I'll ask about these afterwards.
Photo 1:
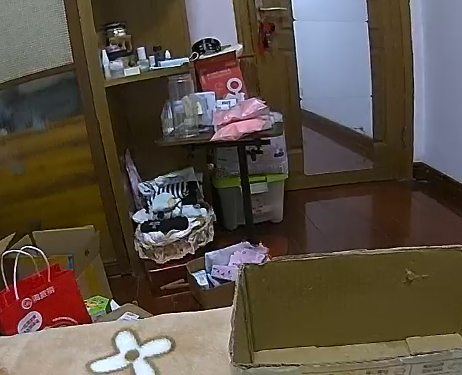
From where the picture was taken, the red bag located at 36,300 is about 2.9 ft away.
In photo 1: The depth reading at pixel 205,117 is 4.4 ft.
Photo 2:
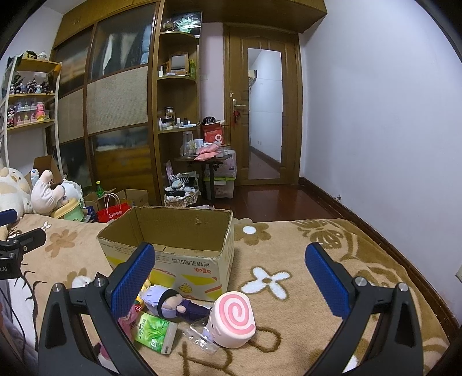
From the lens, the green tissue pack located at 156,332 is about 0.6 ft away.
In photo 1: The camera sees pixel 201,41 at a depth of 5.6 ft.
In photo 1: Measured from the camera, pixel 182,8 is 4.7 ft away.
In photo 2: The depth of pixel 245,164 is 6.6 ft.
